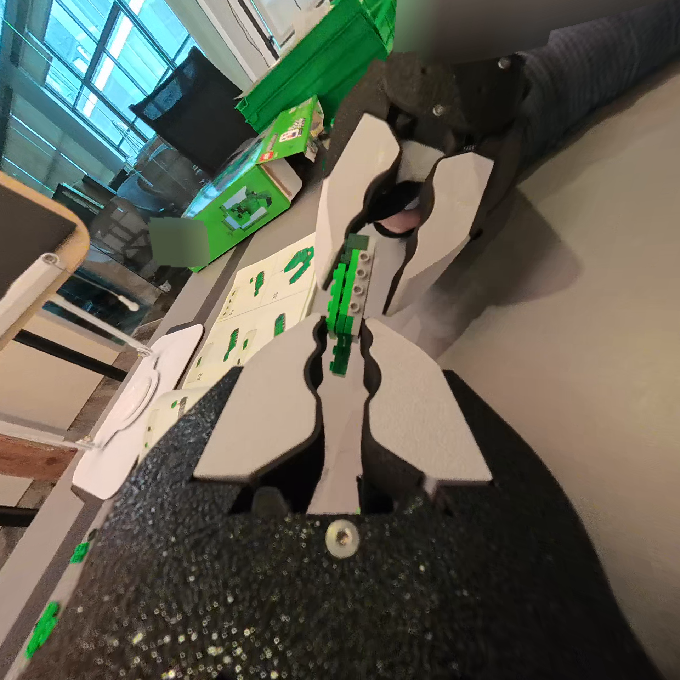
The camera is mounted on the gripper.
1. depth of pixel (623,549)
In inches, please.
3.7
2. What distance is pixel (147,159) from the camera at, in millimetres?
3349
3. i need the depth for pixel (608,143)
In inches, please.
7.1
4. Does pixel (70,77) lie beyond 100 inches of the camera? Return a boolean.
True
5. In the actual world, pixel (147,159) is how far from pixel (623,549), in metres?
4.575
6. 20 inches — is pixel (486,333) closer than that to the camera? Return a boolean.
True
